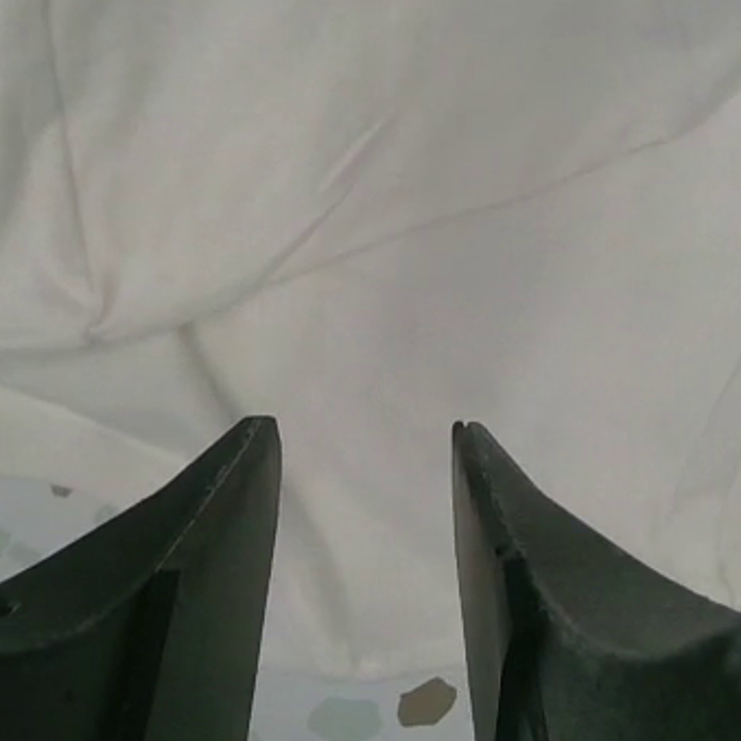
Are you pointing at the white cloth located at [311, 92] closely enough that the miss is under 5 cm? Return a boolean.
True
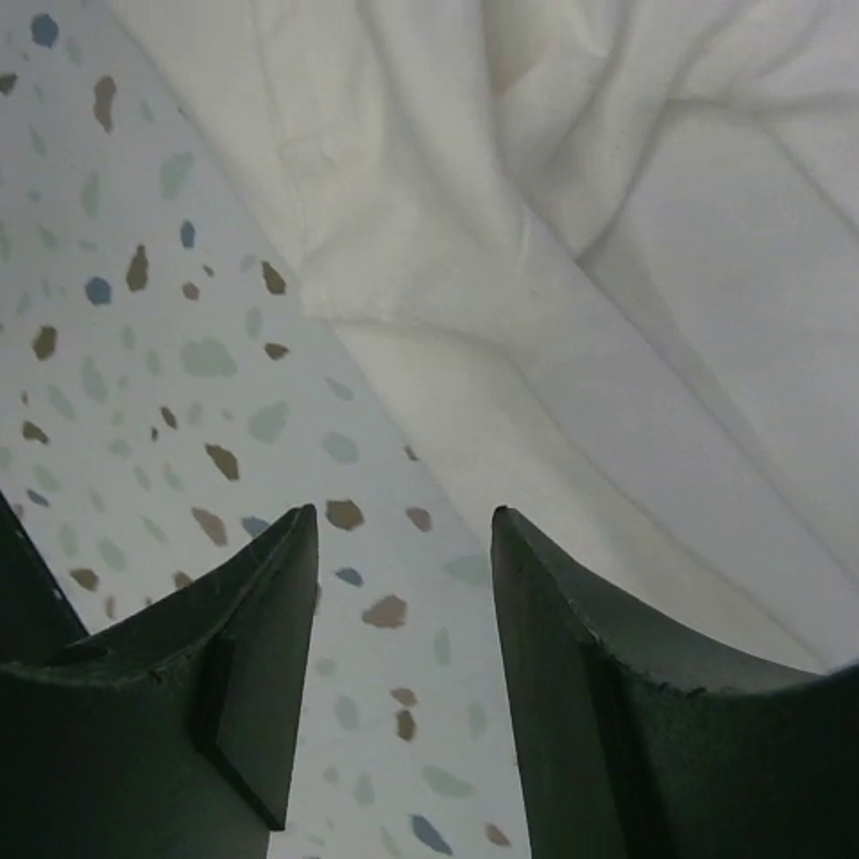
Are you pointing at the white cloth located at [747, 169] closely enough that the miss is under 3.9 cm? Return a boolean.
False
